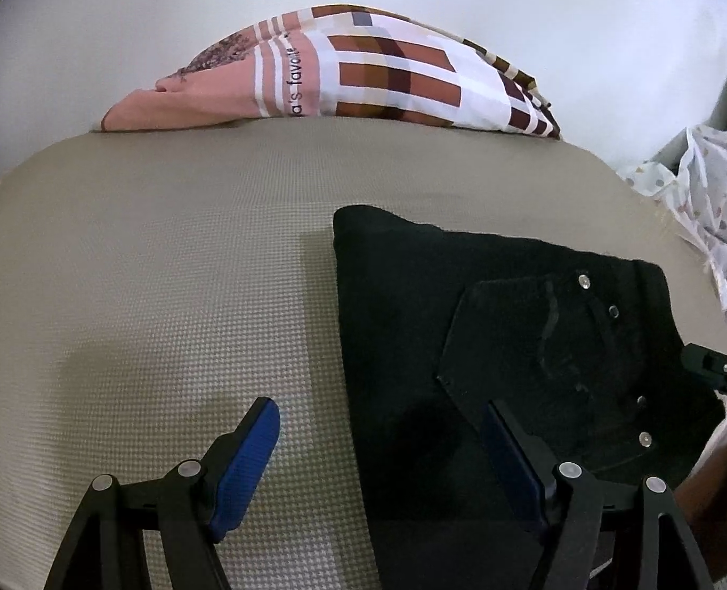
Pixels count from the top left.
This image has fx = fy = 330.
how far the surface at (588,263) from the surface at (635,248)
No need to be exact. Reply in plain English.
Straight-line distance, the surface at (588,263) to the surface at (635,248): 0.25 m.
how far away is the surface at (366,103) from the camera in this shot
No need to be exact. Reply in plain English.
The z-distance from the camera to the surface at (366,103) is 0.35 m.
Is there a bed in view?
yes
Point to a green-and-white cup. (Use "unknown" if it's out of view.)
unknown
